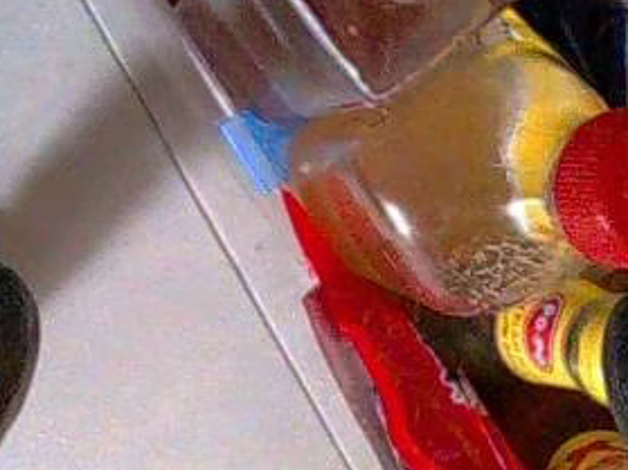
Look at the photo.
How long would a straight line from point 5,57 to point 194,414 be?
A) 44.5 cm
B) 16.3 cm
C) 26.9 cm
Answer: C
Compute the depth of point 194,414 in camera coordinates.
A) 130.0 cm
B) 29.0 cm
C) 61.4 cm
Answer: C
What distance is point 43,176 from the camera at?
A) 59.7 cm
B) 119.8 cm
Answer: A
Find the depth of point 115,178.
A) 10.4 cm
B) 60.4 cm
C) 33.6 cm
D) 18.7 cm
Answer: B
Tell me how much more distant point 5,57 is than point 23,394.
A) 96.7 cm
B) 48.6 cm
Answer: B
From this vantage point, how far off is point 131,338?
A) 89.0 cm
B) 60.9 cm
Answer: B
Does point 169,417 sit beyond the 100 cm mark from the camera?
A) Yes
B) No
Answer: B
